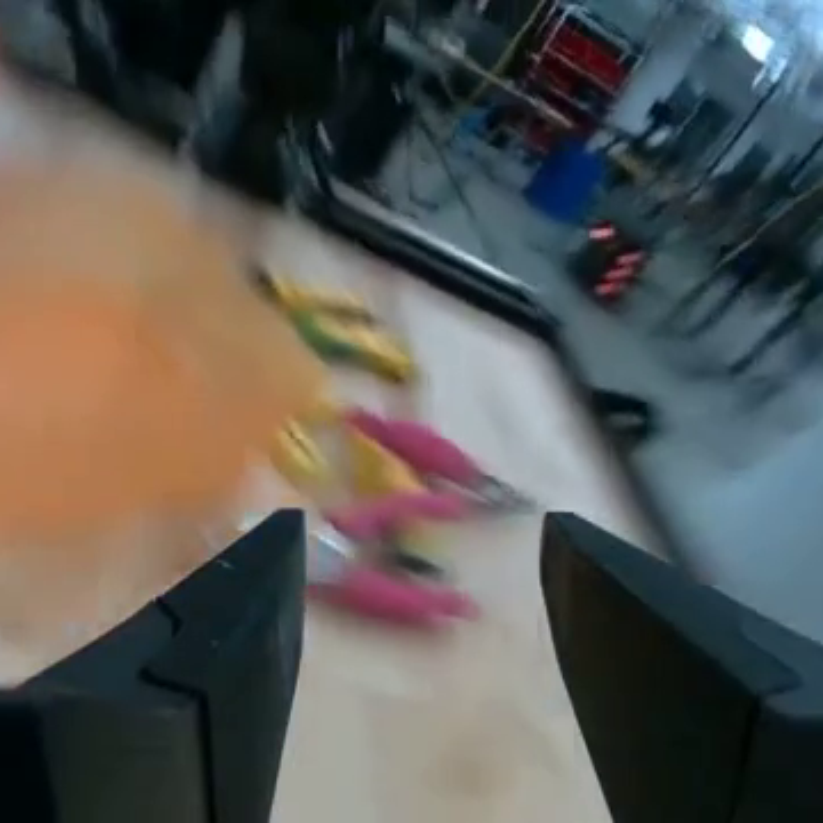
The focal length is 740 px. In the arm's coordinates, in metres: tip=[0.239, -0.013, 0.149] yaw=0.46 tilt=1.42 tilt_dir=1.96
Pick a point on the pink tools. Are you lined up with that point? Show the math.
Pink tools: pixel (410, 458)
Where the gripper would land if lowered straight down: below the image
Gap right in the image ≈ 0.085 m
Gap up in the image ≈ 0.260 m
Image right, in the arm's axes = (cos(yaw), sin(yaw)) = (cos(0.46), sin(0.46)) = (0.896, 0.444)
Image up, in the arm's axes = (-sin(yaw), cos(yaw)) = (-0.444, 0.896)
Move = gap right * image right + gap up * image up = 0.085 * (0.896, 0.444) + 0.260 * (-0.444, 0.896) = (-0.039, 0.271) m
New position = tip + move = (0.239, -0.013) + (-0.039, 0.271) = (0.200, 0.258) m
Distance to move = sqrt((-0.039)^2 + 0.271^2) = 0.274 m
Lined up (within 0.02 m)? 0.274 >= 0.02, so no
